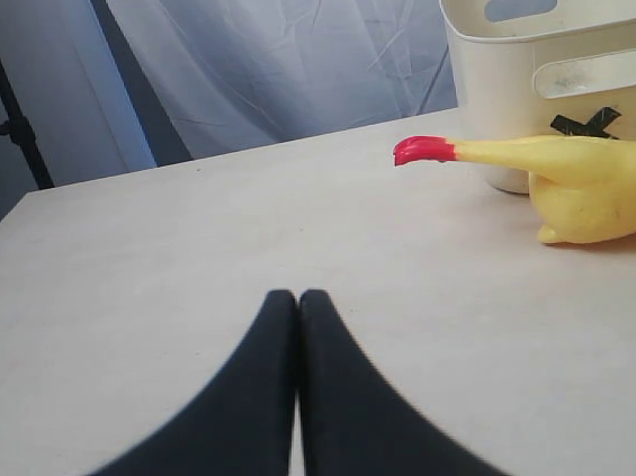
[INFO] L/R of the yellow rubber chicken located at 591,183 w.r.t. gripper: right
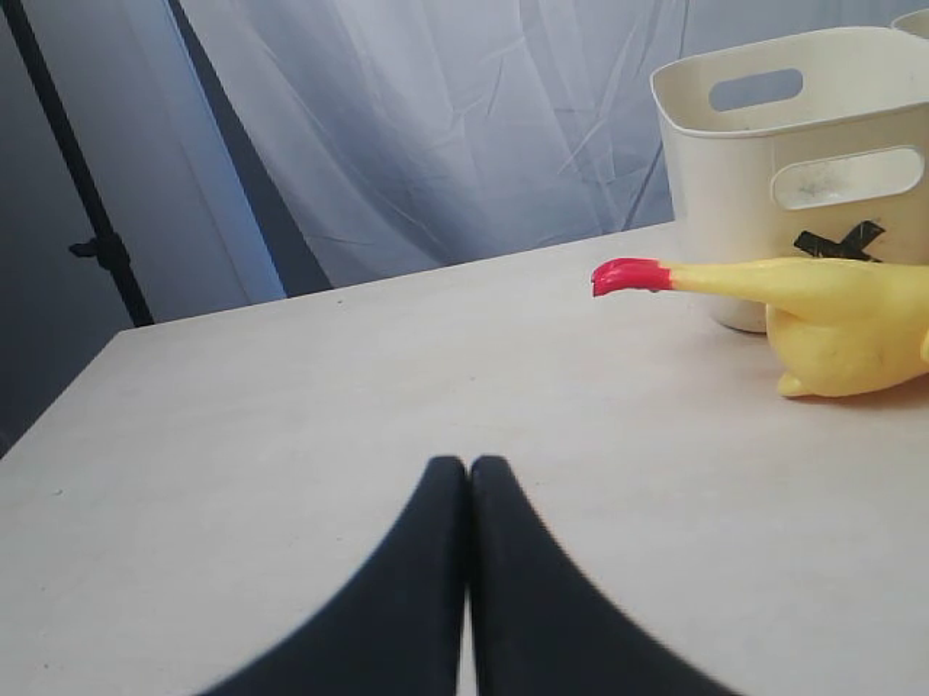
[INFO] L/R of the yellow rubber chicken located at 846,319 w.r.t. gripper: right
